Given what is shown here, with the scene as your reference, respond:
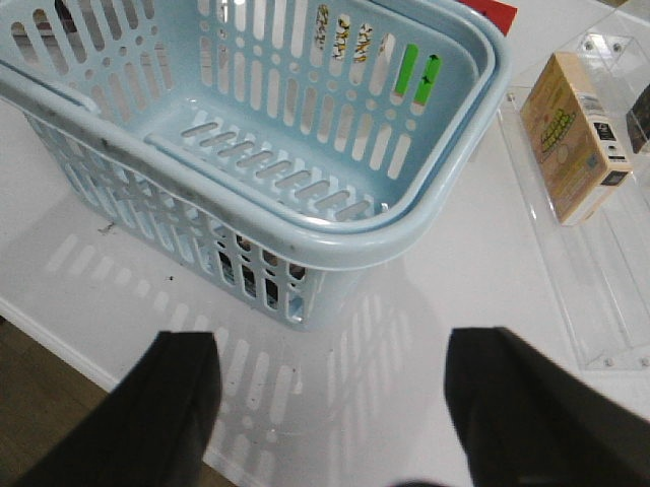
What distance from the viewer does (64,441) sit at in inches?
2.96

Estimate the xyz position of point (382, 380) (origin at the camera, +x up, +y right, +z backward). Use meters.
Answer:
(-0.114, 0.046, -0.383)

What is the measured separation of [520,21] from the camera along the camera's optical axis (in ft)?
2.22

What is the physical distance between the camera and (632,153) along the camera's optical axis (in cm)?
44.1

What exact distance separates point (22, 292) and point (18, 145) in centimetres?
15.7

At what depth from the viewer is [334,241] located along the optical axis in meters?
0.22

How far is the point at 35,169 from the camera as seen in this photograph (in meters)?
0.46

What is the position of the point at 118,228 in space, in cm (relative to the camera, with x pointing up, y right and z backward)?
(0.2, -17.4, -43.1)

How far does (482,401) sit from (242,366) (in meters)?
0.31

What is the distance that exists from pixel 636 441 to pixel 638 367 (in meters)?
0.41

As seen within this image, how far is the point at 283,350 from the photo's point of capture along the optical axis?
387 millimetres

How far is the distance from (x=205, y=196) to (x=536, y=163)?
0.41m

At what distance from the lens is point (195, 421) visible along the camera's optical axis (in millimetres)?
90

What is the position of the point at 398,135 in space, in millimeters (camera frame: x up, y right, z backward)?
(81, 64, -420)

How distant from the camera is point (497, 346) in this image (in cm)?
9.8

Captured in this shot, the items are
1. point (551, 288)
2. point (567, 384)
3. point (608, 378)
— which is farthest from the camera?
point (551, 288)

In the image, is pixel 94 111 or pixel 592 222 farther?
pixel 592 222

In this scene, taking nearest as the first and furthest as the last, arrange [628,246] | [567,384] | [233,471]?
[567,384], [233,471], [628,246]

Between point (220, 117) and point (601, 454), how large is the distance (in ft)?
1.60

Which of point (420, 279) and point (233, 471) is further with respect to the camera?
point (420, 279)

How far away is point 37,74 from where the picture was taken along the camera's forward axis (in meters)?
0.26

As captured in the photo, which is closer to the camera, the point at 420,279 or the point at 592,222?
the point at 420,279

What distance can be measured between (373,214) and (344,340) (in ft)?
0.41
